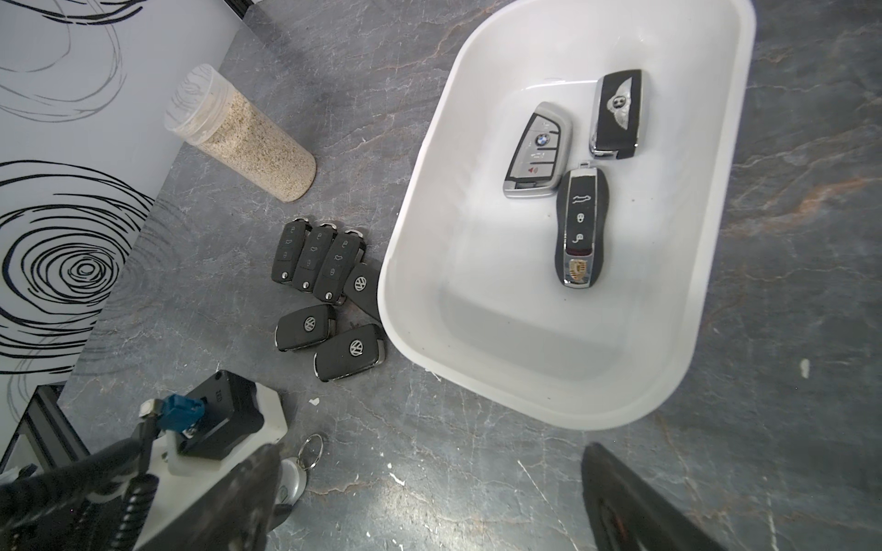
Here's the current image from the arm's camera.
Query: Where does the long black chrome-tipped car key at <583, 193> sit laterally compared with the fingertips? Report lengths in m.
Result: right by 0.099 m
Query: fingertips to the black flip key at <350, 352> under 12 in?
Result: yes
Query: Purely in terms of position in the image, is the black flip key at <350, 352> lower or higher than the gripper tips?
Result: higher
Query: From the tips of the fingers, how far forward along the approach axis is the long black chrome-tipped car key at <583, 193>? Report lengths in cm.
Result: 14.3 cm
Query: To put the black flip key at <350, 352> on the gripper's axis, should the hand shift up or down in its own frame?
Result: down
